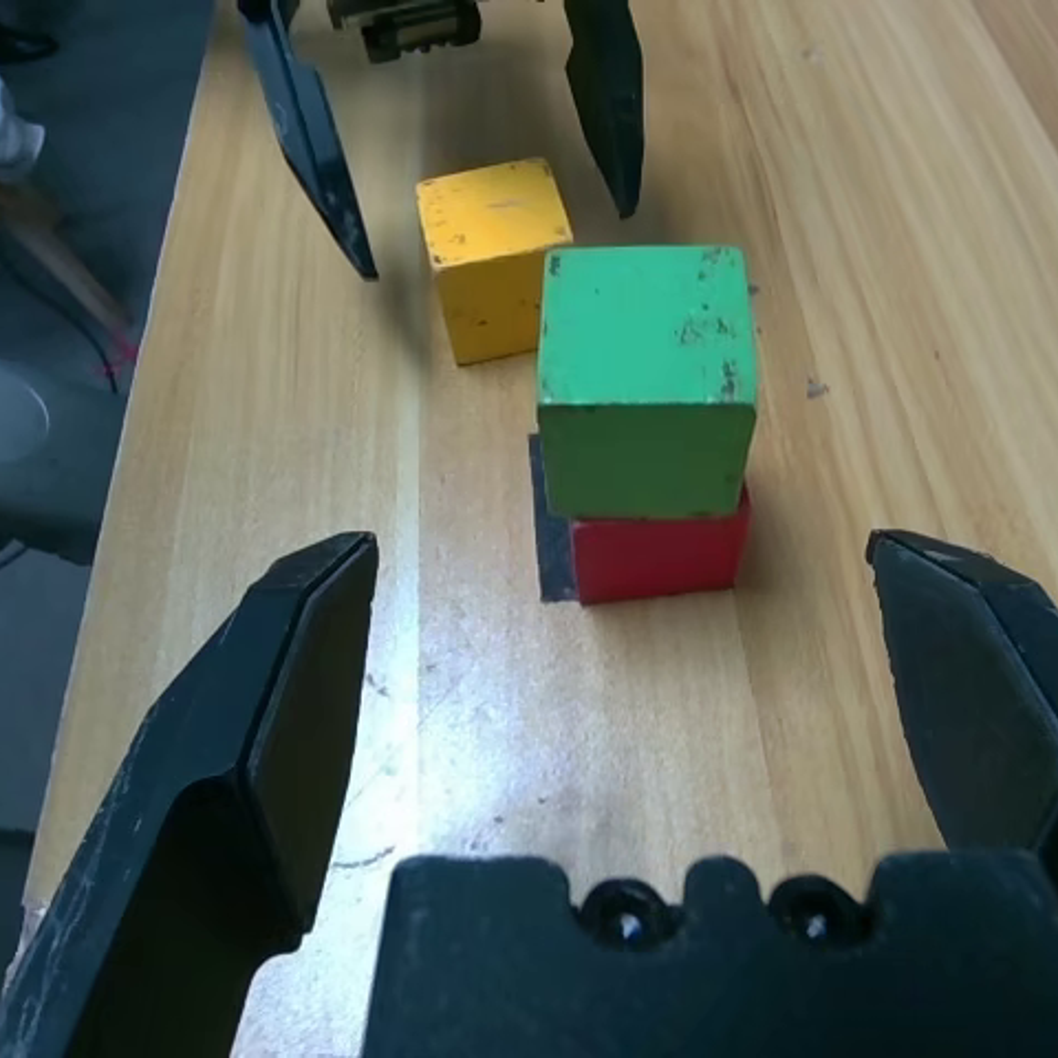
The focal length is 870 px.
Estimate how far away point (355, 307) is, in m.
0.276
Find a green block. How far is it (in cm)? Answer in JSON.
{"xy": [644, 325], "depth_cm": 16.1}
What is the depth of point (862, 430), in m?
0.239
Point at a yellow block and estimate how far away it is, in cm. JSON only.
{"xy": [492, 221], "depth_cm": 23.8}
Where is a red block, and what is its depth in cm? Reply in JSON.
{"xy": [624, 560], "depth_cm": 20.1}
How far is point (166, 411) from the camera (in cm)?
26.0
